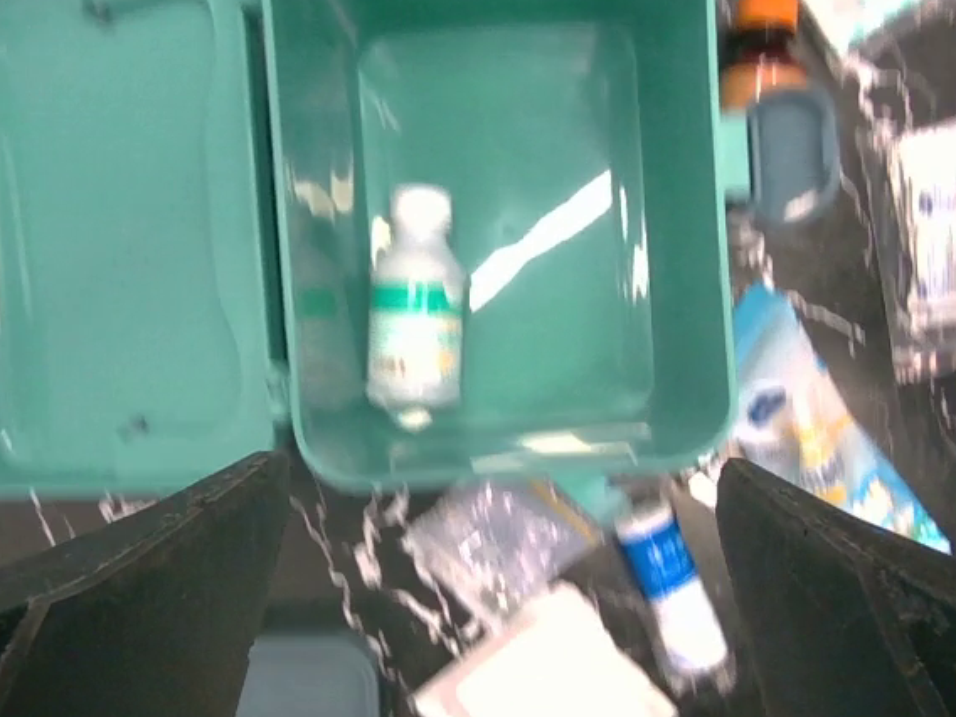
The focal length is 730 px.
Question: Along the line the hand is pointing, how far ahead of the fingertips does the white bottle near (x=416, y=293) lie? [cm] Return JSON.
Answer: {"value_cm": 16.3}

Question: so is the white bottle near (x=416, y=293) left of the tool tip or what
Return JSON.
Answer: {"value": true}

